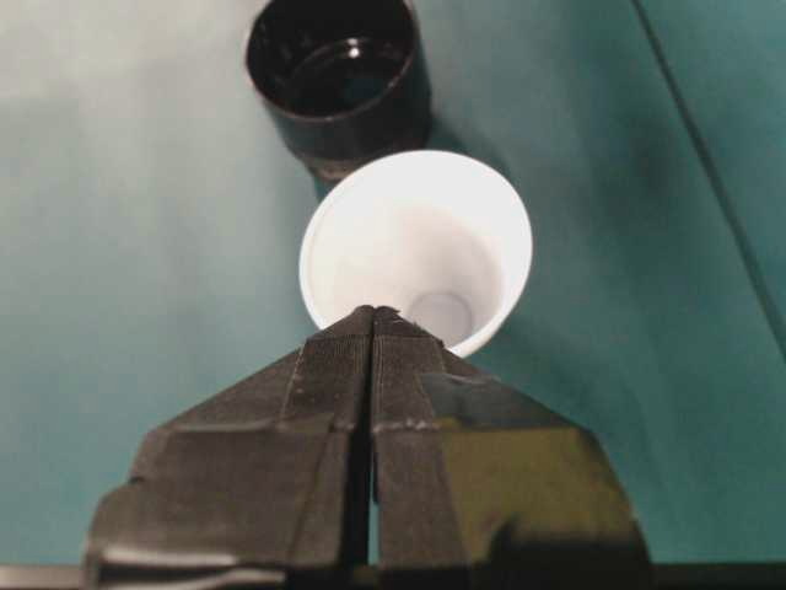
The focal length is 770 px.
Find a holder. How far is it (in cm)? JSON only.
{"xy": [338, 81], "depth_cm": 36.4}
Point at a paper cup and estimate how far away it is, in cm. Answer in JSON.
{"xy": [418, 252], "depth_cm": 31.1}
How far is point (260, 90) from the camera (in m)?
0.319
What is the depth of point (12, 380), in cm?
35.0
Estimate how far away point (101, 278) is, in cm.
36.1
